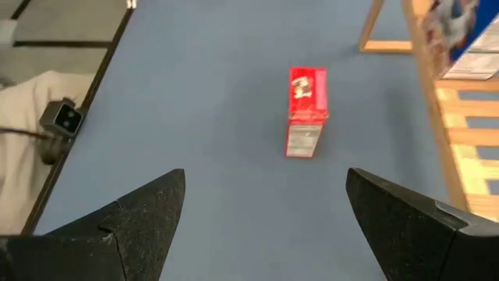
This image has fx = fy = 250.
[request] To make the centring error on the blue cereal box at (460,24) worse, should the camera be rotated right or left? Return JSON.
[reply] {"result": "left"}
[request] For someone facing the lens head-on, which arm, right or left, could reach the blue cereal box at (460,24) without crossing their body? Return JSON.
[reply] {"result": "left"}
